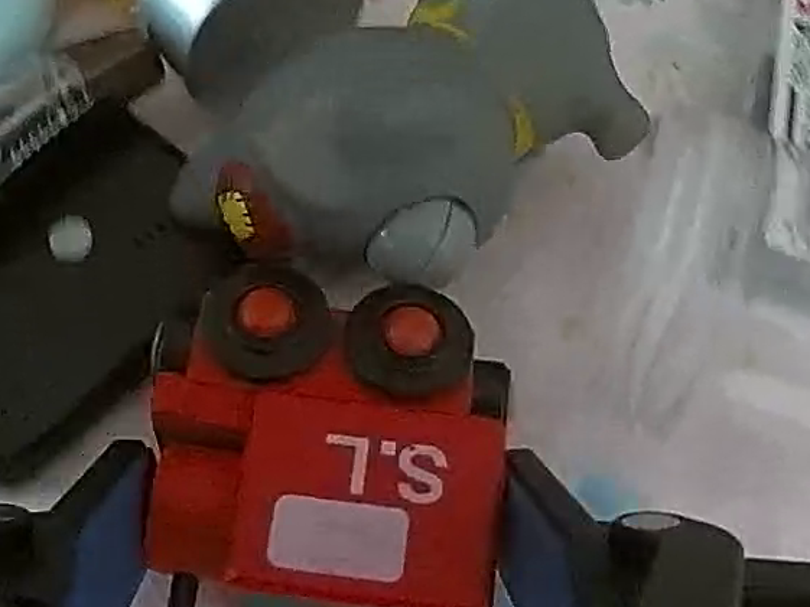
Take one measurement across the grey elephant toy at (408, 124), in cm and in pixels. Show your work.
Actual span ≈ 4.0 cm
Opposite edges: (347, 31), (485, 240)
Span in pixels = √((485 - 347)² + (240 - 31)²) = 250 px
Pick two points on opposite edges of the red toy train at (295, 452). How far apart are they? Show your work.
Actual span ≈ 4.3 cm
Opposite edges: (156, 441), (504, 470)
Span in pixels = √((504 - 156)² + (470 - 441)²) = 349 px
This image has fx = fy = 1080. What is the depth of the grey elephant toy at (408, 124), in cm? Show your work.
Distance from the camera = focal length × actual span / span in pixels = 1080 × 4.0 / 250 = 17.3 cm
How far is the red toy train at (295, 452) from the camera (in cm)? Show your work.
Distance from the camera = focal length × actual span / span in pixels = 1080 × 4.3 / 349 = 13.3 cm
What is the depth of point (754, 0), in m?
0.235
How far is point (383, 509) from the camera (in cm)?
12.2
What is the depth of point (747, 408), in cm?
17.8
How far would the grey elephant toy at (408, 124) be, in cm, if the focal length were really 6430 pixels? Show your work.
Distance from the camera = focal length × actual span / span in pixels = 6430 × 4.0 / 250 = 102.9 cm
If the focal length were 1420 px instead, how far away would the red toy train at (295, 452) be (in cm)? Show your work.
Distance from the camera = focal length × actual span / span in pixels = 1420 × 4.3 / 349 = 17.5 cm
